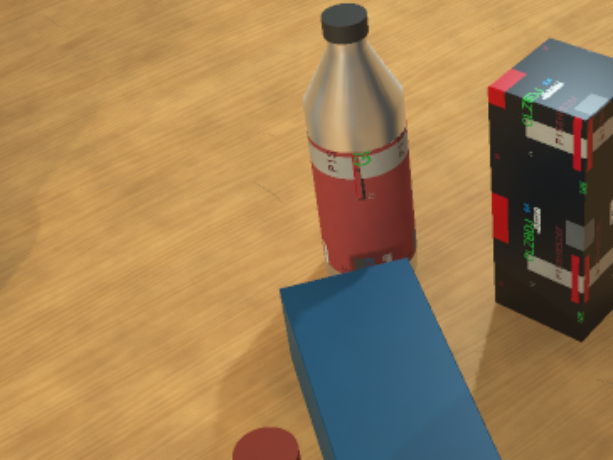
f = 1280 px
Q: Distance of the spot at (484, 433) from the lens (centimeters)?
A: 72.2
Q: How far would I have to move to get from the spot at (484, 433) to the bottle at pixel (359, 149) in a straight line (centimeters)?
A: 21.8
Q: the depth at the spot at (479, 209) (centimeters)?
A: 98.3
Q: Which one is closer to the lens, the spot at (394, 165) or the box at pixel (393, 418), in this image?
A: box at pixel (393, 418)
